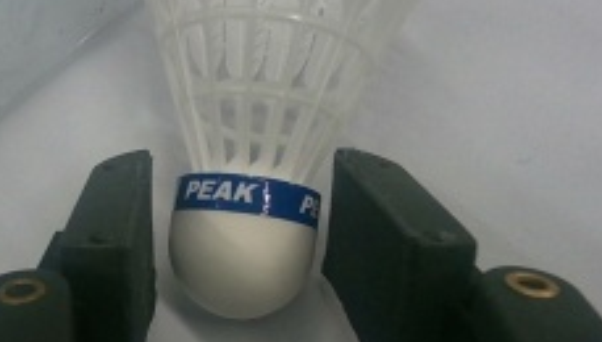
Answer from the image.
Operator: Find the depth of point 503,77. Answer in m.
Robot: About 0.139 meters
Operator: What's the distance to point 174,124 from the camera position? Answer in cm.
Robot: About 12.5 centimeters
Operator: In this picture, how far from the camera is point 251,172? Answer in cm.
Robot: About 9.4 centimeters
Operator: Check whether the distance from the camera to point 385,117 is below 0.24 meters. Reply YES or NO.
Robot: YES
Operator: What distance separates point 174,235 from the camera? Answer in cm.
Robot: About 9.2 centimeters
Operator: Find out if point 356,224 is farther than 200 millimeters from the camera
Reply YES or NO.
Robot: NO
